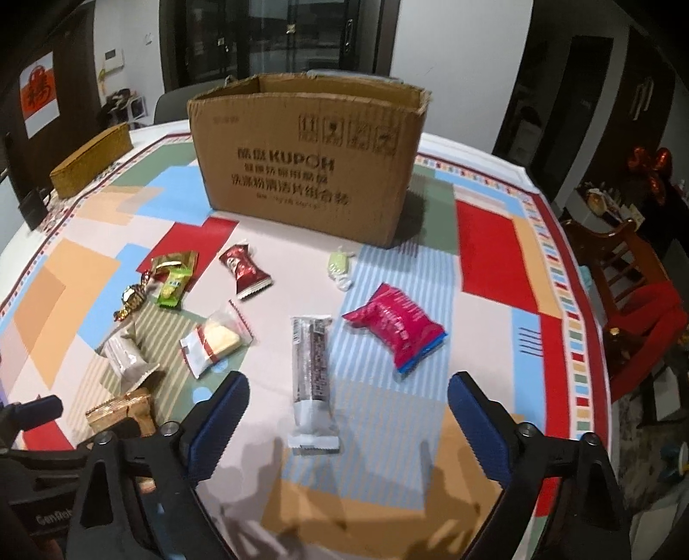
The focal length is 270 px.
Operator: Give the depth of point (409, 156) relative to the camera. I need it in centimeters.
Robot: 18.5 centimeters
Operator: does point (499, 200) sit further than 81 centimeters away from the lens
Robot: Nope
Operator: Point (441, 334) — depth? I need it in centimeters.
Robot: 20.6 centimeters
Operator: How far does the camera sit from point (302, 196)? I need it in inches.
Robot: 9.7 inches
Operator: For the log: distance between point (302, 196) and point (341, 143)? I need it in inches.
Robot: 2.9 inches
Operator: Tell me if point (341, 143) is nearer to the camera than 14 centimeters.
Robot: Nope
